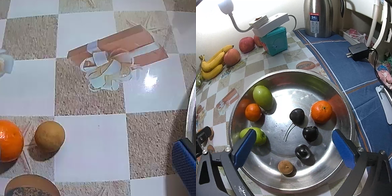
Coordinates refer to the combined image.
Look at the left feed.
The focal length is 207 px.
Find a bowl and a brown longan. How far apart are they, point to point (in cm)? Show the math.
Bowl: at (195, 96), depth ≈ 15.8 cm
Brown longan: at (49, 135), depth ≈ 16.3 cm
Gap in the image plane ≈ 12.7 cm
Depth gap = 16.3 - 15.8 = 0.5 cm
Straight-line distance = √(gap in the image plane² + depth gap²) = √(12.7² + 0.5²) = 12.7 cm
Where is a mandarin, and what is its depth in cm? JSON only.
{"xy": [8, 140], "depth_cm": 15.5}
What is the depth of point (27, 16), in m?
0.243
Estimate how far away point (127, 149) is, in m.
0.175
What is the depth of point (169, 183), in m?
0.159
